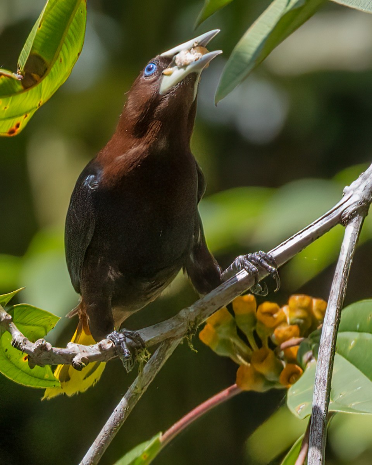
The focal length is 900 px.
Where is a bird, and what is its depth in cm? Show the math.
Location: (141, 210)
Endpoints: (85, 389), (188, 40)
Apparent span = sqrt((188 - 85)^2 + (389 - 40)^2) = 364 px
Real span ≈ 24.0 cm
Distance = focal length * real span / apparent span = 900 * 24.0 / 364 = 59.3 cm
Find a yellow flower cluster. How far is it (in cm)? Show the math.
Location: (264, 338)
Endpoints: (216, 352), (321, 321)
Apparent span = sqrt((321 - 216)^2 + (352 - 321)^2) = 109 px
Real span ≈ 7.2 cm
Distance = focal length * real span / apparent span = 900 * 7.2 / 109 = 59.4 cm
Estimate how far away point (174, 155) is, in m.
0.579
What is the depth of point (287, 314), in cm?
59.2
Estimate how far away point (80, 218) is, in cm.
61.2
